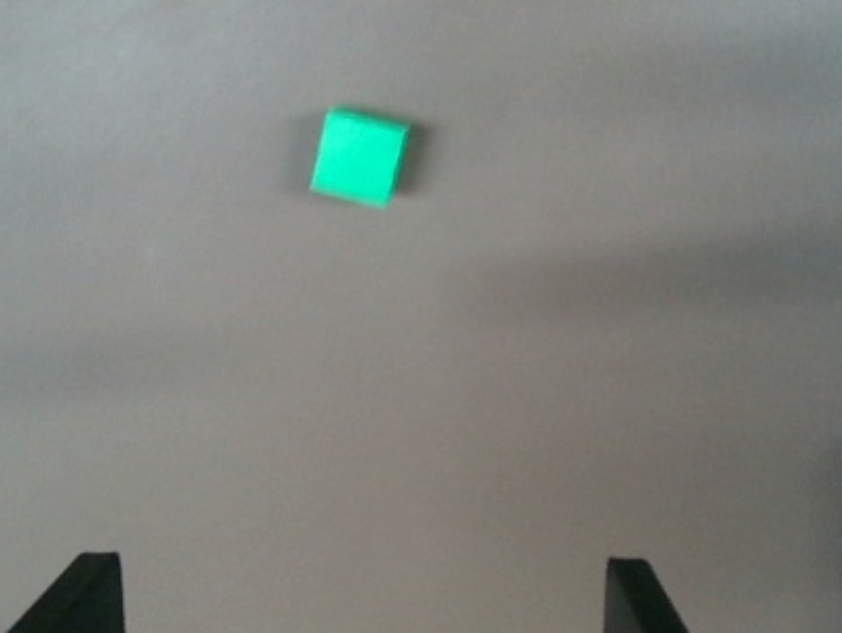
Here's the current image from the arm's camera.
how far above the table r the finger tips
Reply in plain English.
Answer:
I'd estimate 25.3 centimetres.
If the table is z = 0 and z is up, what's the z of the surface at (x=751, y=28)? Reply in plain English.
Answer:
Its height is 0.0 centimetres.
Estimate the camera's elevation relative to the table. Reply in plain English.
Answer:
It's 39.4 centimetres up.
